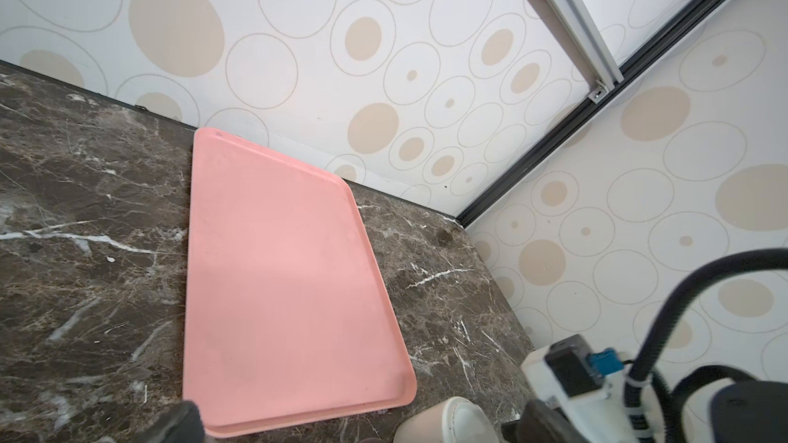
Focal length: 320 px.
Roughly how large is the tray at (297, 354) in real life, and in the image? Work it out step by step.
Actual span ≈ 37.5 cm
Edges: (255, 144), (305, 422)
Span in pixels = sqrt((305 - 255)^2 + (422 - 144)^2) = 282 px
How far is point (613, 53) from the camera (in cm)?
63.9
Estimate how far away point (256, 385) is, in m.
0.293
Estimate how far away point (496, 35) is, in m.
0.536
